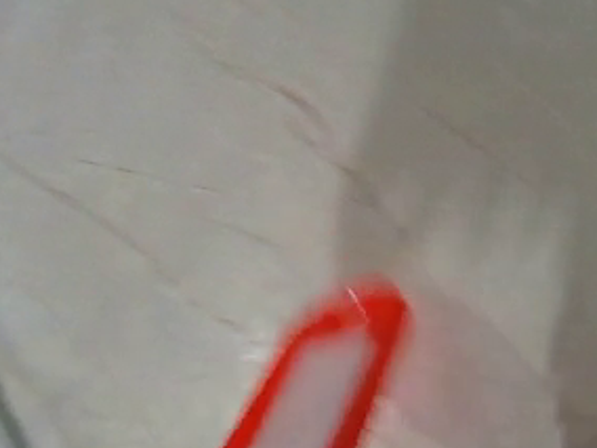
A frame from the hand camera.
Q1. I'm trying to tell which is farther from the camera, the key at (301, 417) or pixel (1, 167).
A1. Pixel (1, 167)

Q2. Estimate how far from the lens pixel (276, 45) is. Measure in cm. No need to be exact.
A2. 14 cm

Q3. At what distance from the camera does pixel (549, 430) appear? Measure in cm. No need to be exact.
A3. 12 cm

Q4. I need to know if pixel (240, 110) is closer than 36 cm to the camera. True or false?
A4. True

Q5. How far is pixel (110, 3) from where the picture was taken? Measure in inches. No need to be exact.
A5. 6 in

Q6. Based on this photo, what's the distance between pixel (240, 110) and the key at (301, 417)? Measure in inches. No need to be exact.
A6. 2 in

